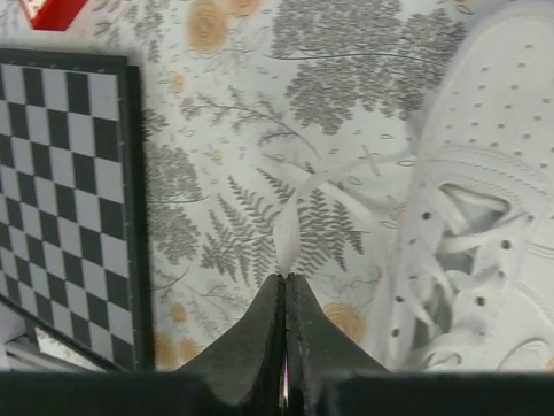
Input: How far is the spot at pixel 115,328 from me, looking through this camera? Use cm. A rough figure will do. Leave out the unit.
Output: 49
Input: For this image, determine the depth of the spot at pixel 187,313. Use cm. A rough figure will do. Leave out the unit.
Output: 45
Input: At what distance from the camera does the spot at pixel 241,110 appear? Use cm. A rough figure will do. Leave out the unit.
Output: 36
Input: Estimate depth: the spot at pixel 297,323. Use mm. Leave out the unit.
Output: 103
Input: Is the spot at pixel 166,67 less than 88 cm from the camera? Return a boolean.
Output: true
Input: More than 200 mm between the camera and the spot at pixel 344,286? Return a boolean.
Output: true
